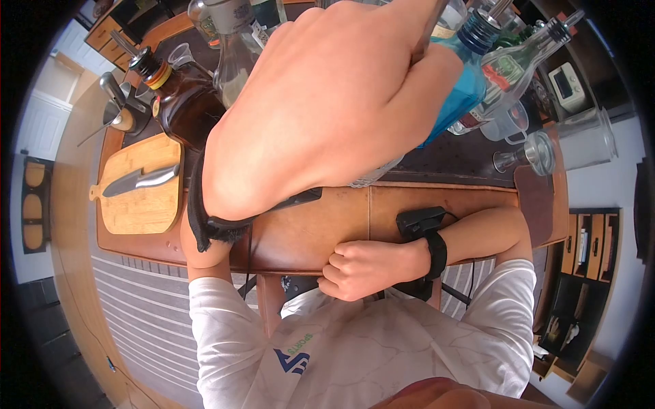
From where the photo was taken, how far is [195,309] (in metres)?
0.190

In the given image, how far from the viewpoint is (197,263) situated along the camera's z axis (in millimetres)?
215

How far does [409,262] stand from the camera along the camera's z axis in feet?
0.804

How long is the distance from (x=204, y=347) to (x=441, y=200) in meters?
0.383

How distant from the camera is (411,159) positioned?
0.988 feet

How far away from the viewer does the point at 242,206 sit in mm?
86

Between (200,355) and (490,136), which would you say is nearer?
(200,355)

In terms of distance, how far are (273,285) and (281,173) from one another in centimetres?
55.4

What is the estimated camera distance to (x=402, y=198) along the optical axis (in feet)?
0.969

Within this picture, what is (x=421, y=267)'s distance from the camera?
245mm

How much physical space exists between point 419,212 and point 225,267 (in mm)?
275

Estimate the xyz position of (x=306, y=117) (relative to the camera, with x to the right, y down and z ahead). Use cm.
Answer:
(-0.8, -3.1, 6.5)

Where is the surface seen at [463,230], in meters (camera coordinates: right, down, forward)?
(0.185, 0.028, 0.253)

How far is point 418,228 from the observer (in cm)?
25.9

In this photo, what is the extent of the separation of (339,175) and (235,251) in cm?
25.3

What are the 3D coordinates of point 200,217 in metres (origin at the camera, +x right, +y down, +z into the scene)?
(-0.071, 0.004, 0.098)

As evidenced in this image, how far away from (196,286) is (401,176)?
0.316 m

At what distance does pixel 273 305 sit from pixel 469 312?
501 millimetres

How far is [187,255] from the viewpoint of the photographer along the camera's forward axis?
21.9 cm
